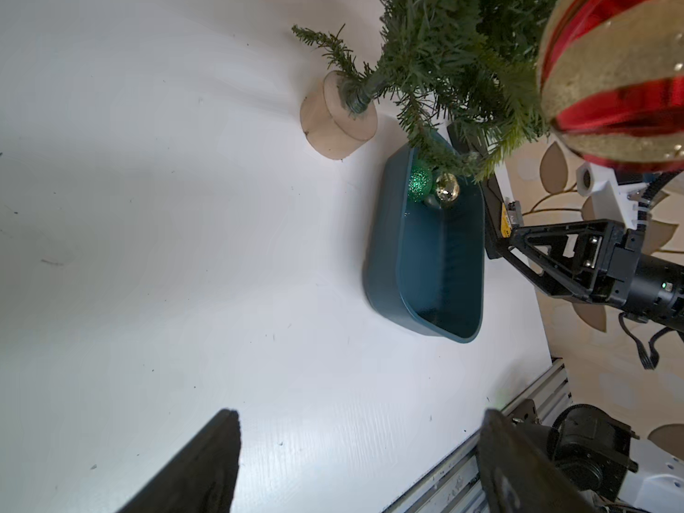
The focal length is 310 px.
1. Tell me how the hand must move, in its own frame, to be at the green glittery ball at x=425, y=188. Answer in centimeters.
right: 9.0, then down: 3.4, then forward: 35.8
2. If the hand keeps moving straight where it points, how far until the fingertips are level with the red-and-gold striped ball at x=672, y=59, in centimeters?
4.8
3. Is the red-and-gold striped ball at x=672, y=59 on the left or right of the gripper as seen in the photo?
right
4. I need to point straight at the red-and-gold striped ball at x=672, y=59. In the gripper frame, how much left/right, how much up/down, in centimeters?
right: 9.6, then up: 9.4
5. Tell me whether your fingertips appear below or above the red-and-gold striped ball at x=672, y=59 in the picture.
below
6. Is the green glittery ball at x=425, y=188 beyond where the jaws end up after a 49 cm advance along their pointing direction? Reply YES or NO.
NO
